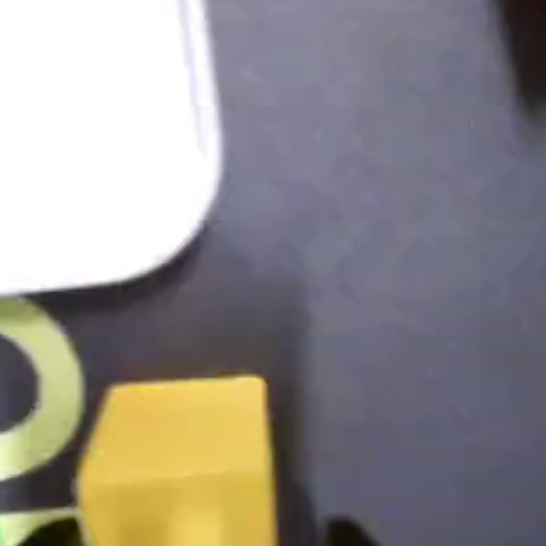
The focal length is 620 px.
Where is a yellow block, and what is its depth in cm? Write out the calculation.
Position in the image: (178, 482)
Edges: (82, 508), (273, 495)
Size in the image = √((273 - 82)² + (508 - 495)²) = 191 px
Physical size ≈ 2.2 cm
Distance from the camera = focal length · physical size / size in the image = 620 · 2.2 / 191 = 7.1 cm
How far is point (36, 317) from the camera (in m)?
0.09
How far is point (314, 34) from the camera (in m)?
0.07
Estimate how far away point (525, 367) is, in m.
0.09
